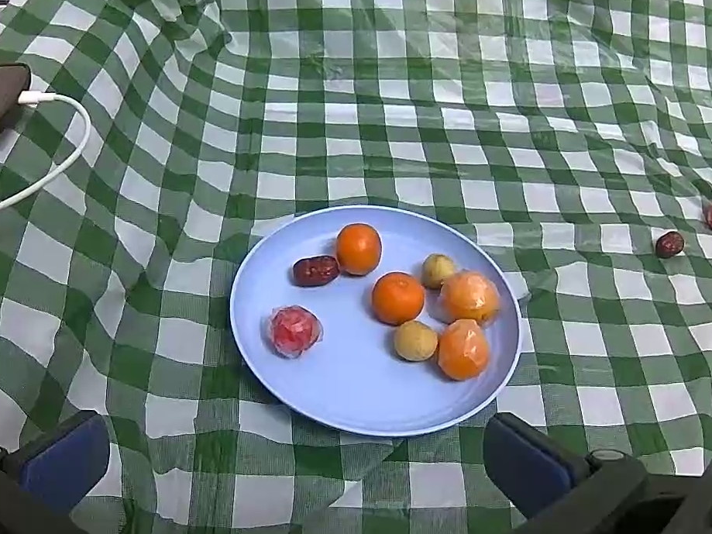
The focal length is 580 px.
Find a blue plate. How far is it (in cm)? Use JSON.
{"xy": [349, 380], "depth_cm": 36.3}
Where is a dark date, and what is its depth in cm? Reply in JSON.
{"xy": [310, 272], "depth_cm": 40.8}
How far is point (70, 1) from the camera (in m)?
0.421
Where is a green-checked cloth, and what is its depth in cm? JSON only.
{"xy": [547, 9], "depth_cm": 58.9}
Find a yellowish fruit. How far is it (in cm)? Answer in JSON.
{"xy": [414, 339], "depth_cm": 36.5}
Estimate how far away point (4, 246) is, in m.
0.277
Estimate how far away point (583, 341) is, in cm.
38.7
